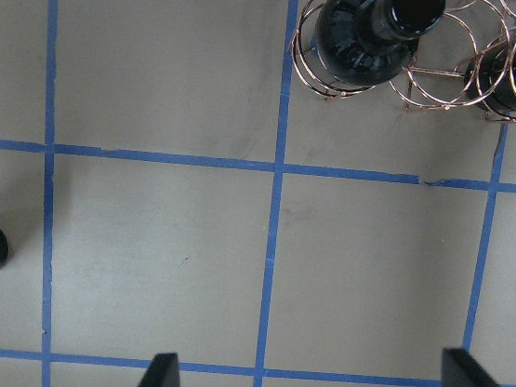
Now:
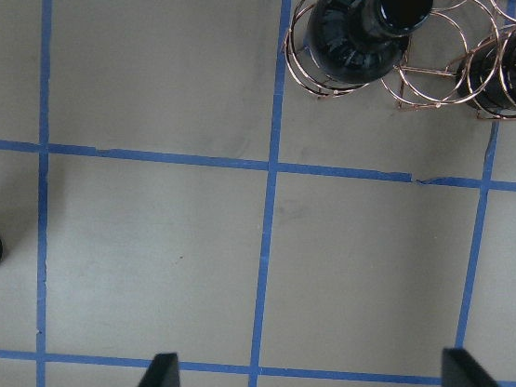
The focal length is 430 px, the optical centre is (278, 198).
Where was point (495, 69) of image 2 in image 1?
[505, 70]
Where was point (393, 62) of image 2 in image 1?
[403, 64]
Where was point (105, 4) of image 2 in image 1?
[111, 4]
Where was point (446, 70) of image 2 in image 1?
[455, 71]
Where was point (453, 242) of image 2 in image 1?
[460, 244]
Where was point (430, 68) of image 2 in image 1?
[439, 69]
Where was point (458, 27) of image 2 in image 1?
[468, 27]
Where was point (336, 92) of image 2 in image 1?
[343, 94]
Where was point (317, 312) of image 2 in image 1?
[323, 314]
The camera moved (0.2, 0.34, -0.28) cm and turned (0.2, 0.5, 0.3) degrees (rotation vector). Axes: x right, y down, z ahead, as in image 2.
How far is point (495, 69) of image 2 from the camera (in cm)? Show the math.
Match in image 1: (505, 70)
Lens distortion: small
Without the rotation = (505, 70) rotated by (-0.2, -0.5, -0.3) degrees = (499, 71)
Parallax in x = 499 - 495 = 4 px, too small to triangulate
Depth ≈ 34.6 cm
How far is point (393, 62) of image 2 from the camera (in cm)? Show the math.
Match in image 1: (403, 64)
Lens distortion: small
Without the rotation = (403, 64) rotated by (-0.2, -0.5, -0.3) degrees = (398, 65)
Parallax in x = 398 - 393 = 5 px, too small to triangulate
Depth ≈ 29.1 cm
